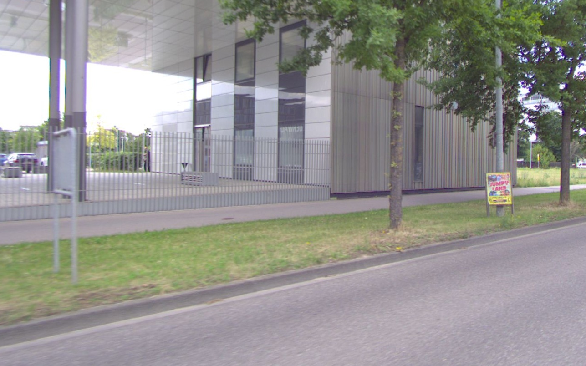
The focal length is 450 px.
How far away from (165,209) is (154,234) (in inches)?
162

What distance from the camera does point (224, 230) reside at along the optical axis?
10.1 metres

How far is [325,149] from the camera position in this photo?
17.4 meters

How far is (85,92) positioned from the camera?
12.1 metres

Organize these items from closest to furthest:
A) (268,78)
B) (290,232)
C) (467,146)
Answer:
(290,232) < (268,78) < (467,146)

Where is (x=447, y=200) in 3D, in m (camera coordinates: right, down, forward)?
(6.24, 0.69, 18.22)

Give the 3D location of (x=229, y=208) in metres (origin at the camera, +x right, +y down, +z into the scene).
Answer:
(-1.97, 0.75, 14.12)

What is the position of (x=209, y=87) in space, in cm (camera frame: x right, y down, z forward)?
(-464, -513, 2493)

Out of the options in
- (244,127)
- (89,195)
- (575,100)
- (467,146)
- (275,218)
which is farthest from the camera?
(467,146)

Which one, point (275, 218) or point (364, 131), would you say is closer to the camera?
point (275, 218)

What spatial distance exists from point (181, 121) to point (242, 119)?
22.0 ft

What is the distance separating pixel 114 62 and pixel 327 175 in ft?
58.0

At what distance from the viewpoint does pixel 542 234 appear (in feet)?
32.9

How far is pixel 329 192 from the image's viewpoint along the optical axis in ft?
57.7

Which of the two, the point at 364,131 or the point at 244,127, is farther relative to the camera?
the point at 244,127

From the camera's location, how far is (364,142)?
1867 cm

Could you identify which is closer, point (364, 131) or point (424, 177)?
point (364, 131)

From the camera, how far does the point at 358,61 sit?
904 centimetres

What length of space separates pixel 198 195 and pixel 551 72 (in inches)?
438

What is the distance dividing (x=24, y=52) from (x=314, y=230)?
23765 millimetres

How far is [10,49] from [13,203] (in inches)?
697

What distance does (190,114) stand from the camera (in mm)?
26444

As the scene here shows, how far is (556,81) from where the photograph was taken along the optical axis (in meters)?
13.3
